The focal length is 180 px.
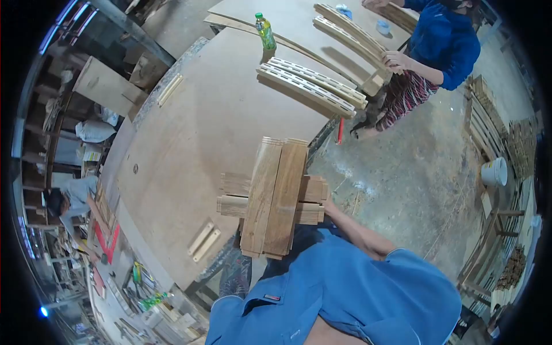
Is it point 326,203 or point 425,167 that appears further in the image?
point 425,167

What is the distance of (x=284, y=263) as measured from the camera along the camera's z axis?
39.7 centimetres

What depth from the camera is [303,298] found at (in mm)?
223

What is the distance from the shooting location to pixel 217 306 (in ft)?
0.96

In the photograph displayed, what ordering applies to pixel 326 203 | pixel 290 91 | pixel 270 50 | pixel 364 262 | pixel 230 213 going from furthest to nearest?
pixel 270 50 > pixel 290 91 > pixel 326 203 > pixel 230 213 > pixel 364 262

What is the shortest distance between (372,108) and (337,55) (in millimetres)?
1072

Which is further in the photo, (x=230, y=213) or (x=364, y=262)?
(x=230, y=213)

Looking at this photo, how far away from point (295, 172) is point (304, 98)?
416mm

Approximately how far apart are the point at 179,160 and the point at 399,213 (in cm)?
171.5

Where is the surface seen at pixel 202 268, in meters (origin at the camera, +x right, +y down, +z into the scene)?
(-0.345, 0.423, 0.645)

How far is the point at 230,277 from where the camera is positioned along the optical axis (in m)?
0.37

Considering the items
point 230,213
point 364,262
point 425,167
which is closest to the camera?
point 364,262

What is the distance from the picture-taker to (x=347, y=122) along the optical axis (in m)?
1.43

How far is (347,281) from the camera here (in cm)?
23.1

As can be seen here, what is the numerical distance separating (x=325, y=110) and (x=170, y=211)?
31.11 inches

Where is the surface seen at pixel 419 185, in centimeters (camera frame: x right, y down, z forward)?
(134.8, 12.0, 130.3)

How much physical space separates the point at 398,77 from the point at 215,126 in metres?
1.11

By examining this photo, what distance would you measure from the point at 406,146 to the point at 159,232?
2.00 meters

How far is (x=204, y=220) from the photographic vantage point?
642 mm

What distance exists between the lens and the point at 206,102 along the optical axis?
0.72 m

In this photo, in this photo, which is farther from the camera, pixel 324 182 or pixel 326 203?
pixel 326 203

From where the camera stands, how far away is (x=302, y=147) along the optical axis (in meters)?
0.34

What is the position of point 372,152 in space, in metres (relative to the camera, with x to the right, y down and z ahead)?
(0.817, -0.186, 1.398)
